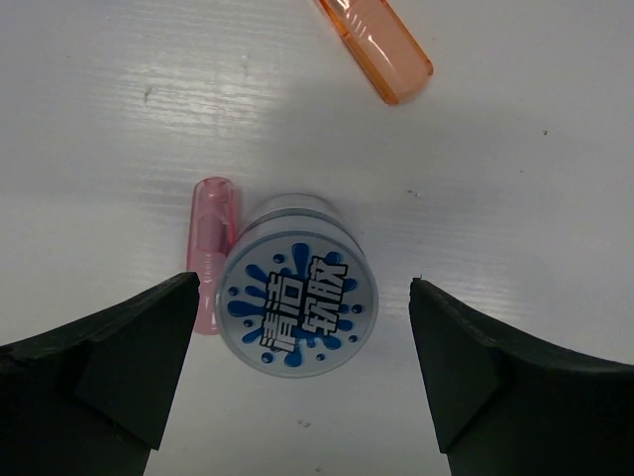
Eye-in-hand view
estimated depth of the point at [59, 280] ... 0.209 m
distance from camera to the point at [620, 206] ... 0.221 m
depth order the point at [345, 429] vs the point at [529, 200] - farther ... The point at [345, 429]
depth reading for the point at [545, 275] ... 0.230 m
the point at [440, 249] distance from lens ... 0.220 m
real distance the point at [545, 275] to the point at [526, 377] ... 0.193 m
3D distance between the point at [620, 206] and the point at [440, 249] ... 0.107 m
